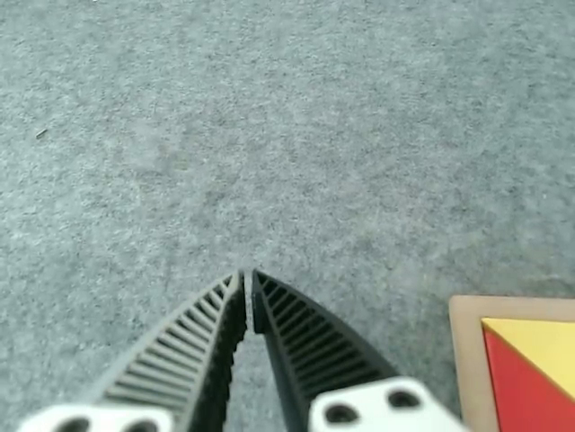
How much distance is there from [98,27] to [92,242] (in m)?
0.207

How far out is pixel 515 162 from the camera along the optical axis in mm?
219

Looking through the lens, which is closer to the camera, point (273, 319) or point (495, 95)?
point (273, 319)

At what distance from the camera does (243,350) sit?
0.591 ft

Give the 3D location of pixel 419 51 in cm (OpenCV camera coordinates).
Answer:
(8.9, -11.2, 27.5)

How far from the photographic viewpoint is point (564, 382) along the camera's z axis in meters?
0.154

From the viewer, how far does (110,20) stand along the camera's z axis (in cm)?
33.4

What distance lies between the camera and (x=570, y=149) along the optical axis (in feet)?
0.722

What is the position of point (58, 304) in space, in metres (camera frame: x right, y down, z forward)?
(-0.113, 0.043, 0.201)

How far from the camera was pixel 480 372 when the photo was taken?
0.159 m

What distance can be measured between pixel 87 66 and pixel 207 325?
0.277 metres

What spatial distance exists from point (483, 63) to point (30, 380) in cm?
30.9

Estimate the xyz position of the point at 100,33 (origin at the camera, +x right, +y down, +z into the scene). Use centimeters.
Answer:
(-14.9, -14.7, 32.5)

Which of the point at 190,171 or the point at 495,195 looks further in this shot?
the point at 190,171

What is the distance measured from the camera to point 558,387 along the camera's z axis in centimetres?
15.2

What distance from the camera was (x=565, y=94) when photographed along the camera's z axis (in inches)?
9.53

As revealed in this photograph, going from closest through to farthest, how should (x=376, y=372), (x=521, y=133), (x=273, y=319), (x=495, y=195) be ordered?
(x=376, y=372), (x=273, y=319), (x=495, y=195), (x=521, y=133)

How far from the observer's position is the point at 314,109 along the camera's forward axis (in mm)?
256

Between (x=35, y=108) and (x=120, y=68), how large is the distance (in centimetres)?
6.4

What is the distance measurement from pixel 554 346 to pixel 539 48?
0.201 metres

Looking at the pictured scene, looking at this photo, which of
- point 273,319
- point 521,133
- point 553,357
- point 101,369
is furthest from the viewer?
point 521,133

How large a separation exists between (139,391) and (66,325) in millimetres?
138

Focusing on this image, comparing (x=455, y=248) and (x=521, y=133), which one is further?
(x=521, y=133)
